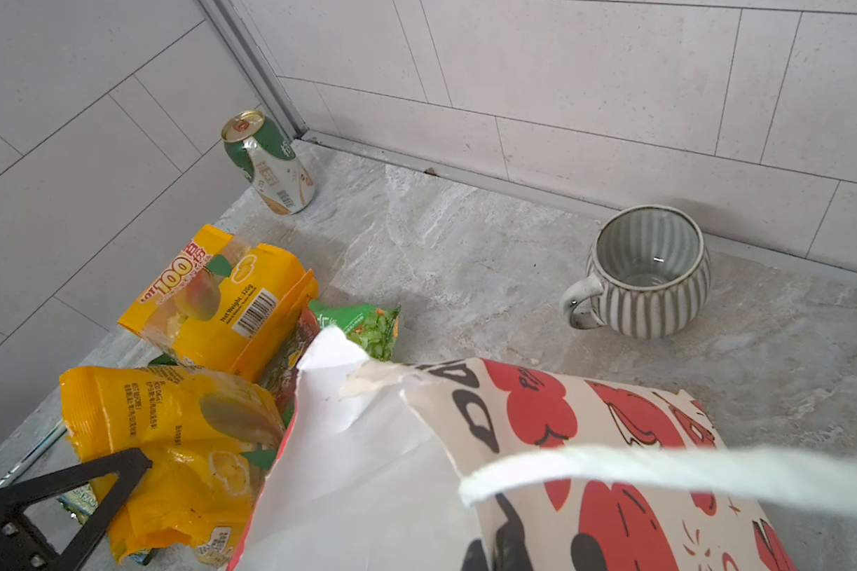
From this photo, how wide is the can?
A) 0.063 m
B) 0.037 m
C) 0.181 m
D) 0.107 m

A

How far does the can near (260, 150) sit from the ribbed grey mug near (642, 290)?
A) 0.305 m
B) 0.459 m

B

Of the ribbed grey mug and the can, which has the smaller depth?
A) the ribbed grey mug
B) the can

A

